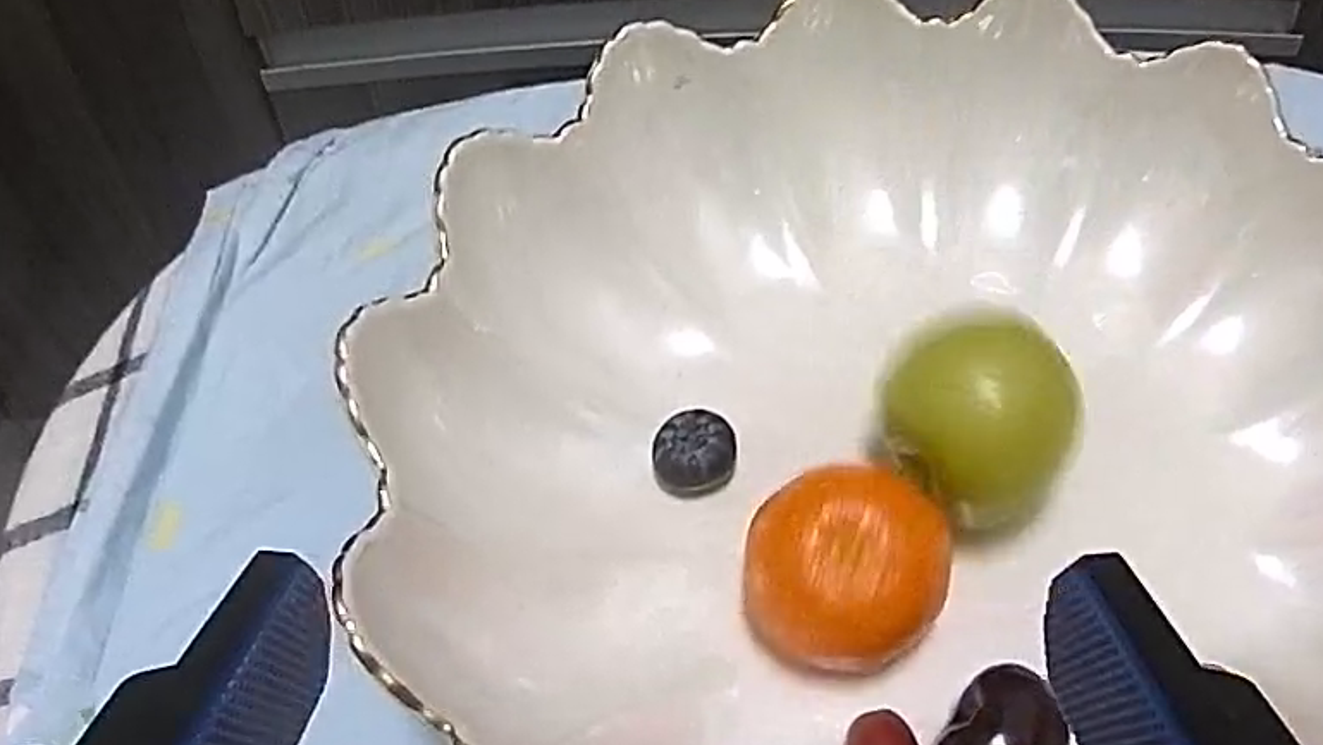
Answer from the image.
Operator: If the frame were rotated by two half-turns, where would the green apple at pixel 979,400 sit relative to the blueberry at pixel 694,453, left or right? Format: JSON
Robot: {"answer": "right"}
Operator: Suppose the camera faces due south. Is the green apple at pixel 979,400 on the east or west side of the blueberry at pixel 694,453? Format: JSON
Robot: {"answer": "west"}
